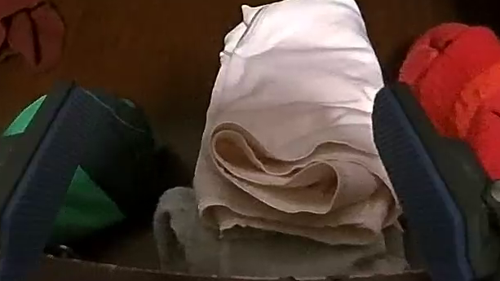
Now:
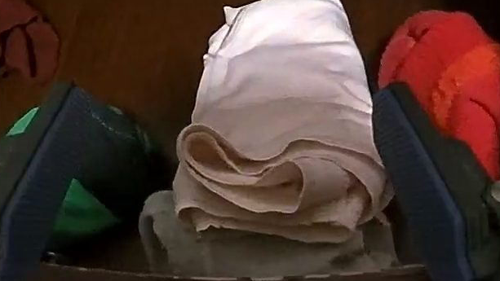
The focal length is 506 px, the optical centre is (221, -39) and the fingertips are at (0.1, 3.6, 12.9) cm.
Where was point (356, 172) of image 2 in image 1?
[381, 175]
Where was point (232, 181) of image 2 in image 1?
[261, 180]
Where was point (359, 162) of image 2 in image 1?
[380, 165]
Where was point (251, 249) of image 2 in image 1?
[272, 249]
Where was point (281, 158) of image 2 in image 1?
[311, 160]
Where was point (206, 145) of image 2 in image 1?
[232, 143]
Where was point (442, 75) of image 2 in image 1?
[465, 86]
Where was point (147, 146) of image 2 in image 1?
[157, 141]
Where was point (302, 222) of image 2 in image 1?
[328, 224]
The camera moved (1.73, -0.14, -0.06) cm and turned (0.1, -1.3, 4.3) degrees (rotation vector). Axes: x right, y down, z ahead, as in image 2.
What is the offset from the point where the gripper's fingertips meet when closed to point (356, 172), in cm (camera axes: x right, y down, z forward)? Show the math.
Same point in image 1: (381, 175)
Lens distortion: too large to triangulate
Depth by eye ≈ 15.4 cm
Right of the camera ≈ 4.5 cm
Down from the camera ≈ 7.1 cm
From the fingertips = (right, down, depth) - fingertips = (4.5, 7.1, 15.4) - (0.1, 3.6, 12.9) = (4.4, 3.5, 2.5) cm
Would the fingertips close on that exact spot? no
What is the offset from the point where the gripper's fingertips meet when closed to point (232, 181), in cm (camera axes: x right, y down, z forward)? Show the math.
Same point in image 1: (261, 180)
Lens distortion: large, but it mostly cancels out here
Without the rotation = (261, 180) rotated by (-0.1, 1.3, -4.3) degrees = (289, 178)
Parallax in x = 289 - 232 = 57 px
Pixels from centre = 289 - 221 = 68 px
Depth = (focal length × move right - pixels from centre × move ahead) / parallax = (506 × 1.73 - 68 × (-0.06)) / 57 = (875.38 - (-4.08)) / 57 = 879.46 / 57 = 15.4 cm
Right of the camera ≈ 0.4 cm
Down from the camera ≈ 7.2 cm
From the fingertips = (right, down, depth) - fingertips = (0.4, 7.2, 15.4) - (0.1, 3.6, 12.9) = (0.3, 3.6, 2.5) cm
Would the fingertips close on that exact spot? no
